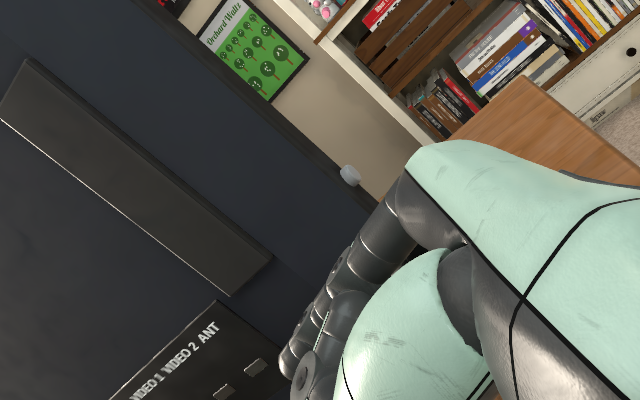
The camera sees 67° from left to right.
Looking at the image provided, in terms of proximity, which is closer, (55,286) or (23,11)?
(23,11)

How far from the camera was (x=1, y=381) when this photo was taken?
35.0 cm

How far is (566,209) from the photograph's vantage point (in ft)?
0.236

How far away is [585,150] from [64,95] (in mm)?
467

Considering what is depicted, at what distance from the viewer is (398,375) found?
88mm

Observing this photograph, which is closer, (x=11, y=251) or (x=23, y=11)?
(x=23, y=11)

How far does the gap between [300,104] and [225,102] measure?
2.119 meters

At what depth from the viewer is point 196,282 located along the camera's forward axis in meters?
0.287

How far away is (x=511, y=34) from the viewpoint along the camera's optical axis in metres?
1.788

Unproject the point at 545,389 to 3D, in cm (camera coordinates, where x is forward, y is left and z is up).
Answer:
(6.3, -2.9, -2.5)

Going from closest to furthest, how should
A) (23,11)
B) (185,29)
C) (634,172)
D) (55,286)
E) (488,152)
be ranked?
(488,152) → (23,11) → (185,29) → (55,286) → (634,172)

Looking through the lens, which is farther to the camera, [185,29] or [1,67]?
[185,29]

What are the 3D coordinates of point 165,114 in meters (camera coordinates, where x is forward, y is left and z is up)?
(0.260, 0.084, 0.046)

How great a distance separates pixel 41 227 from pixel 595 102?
2.021 m

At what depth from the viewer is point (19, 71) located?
0.237 meters

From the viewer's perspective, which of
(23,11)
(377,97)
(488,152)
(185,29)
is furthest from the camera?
(377,97)

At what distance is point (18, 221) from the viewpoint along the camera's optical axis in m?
0.283

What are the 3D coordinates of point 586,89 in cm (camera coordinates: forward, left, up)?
(182.8, -101.5, 42.1)

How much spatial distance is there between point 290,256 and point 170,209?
0.071 meters

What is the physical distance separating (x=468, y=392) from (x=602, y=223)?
0.039m

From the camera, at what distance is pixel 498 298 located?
0.236 feet

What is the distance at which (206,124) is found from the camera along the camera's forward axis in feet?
0.882

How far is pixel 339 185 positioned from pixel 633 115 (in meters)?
1.915
